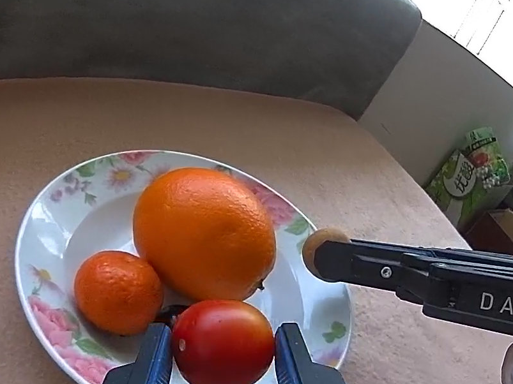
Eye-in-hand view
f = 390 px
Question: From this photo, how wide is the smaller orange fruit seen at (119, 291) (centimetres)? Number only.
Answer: 4.1

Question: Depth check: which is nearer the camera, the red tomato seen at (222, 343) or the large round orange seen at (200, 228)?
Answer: red tomato

